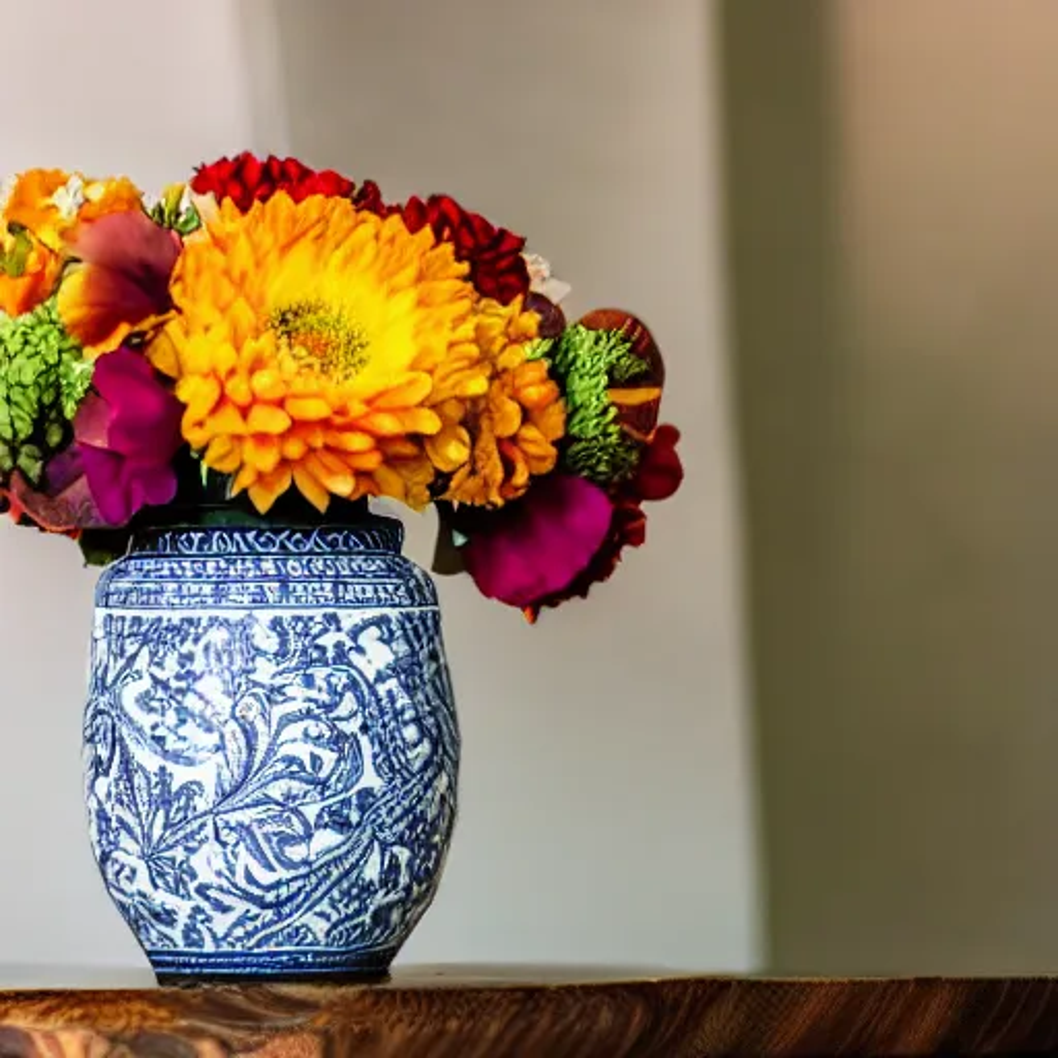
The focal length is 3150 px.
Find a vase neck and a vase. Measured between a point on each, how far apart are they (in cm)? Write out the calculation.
Vase neck: at (271, 538), depth ≈ 125.8 cm
Vase: at (271, 747), depth ≈ 122.3 cm
Gap across the image ≈ 8.1 cm
Depth gap = 125.8 - 122.3 = 3.5 cm
Straight-line distance = √(gap across the image² + depth gap²) = √(8.1² + 3.5²) = 8.8 cm
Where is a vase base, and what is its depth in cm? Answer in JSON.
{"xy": [269, 968], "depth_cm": 124.1}
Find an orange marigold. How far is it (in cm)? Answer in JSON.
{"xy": [503, 416], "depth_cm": 125.7}
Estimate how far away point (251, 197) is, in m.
1.26
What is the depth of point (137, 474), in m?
1.23
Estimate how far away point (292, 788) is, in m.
1.22
